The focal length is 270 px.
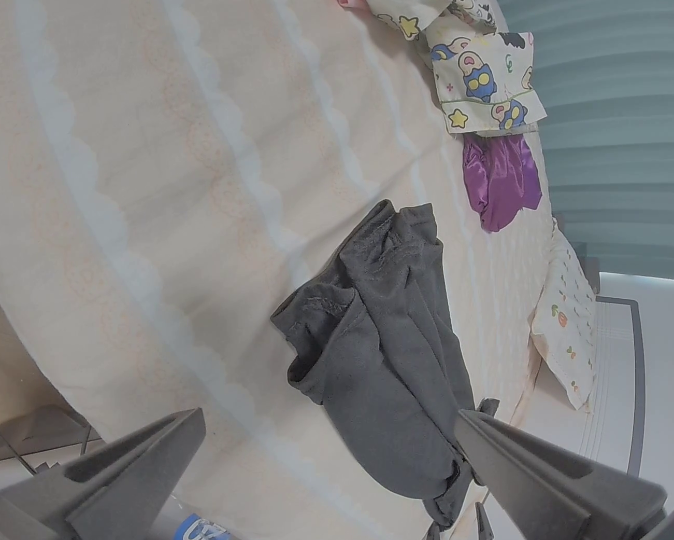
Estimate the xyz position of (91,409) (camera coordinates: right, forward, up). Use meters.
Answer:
(-0.119, 0.090, -0.066)

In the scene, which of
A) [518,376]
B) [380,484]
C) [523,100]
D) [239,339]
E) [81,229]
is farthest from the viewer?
[518,376]

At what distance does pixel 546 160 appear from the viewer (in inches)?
46.78

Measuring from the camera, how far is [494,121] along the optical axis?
0.876ft

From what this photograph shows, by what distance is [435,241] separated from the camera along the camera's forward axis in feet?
0.795

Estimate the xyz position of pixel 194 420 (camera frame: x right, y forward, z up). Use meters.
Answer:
(-0.050, 0.079, -0.053)

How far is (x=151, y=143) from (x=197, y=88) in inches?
1.58

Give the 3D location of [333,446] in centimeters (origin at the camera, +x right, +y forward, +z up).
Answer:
(-0.1, 18.4, -13.6)

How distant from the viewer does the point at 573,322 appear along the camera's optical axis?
72.3cm

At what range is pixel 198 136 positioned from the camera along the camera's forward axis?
0.118m

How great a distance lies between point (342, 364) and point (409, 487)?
0.795 ft

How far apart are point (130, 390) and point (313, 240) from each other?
132mm

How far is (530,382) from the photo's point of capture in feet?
2.616

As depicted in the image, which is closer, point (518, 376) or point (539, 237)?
point (518, 376)

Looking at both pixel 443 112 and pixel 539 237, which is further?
pixel 539 237

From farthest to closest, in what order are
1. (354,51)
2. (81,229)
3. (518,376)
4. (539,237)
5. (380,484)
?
1. (539,237)
2. (518,376)
3. (380,484)
4. (354,51)
5. (81,229)

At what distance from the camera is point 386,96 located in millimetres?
214

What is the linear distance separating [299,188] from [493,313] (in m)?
0.417

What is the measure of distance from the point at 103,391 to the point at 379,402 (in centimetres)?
18.6

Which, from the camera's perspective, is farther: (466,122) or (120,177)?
(466,122)

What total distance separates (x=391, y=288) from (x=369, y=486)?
0.211m

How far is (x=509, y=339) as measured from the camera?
0.526 m

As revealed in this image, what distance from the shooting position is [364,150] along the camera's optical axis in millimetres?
198
